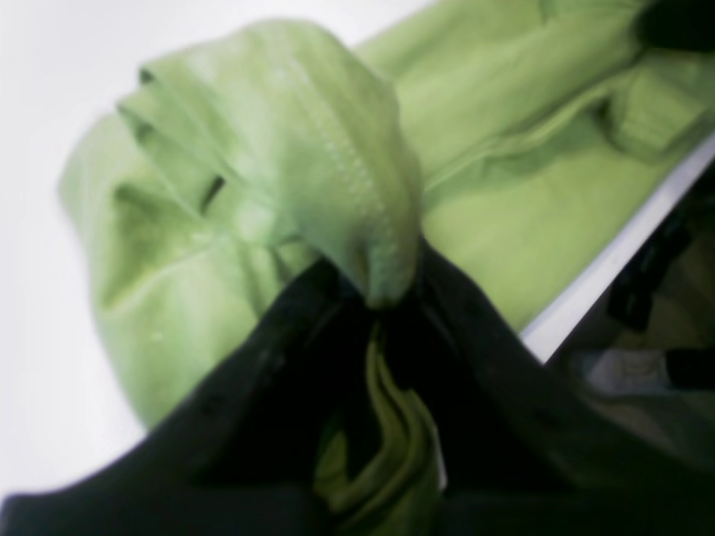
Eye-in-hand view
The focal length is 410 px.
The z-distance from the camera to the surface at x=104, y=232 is 14.0 centimetres.
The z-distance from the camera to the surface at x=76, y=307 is 14.6 centimetres.
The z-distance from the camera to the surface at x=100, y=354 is 14.4 centimetres.
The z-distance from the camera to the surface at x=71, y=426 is 14.6 centimetres.
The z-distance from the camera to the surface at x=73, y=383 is 14.6 centimetres.
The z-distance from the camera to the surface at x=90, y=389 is 14.4 centimetres.
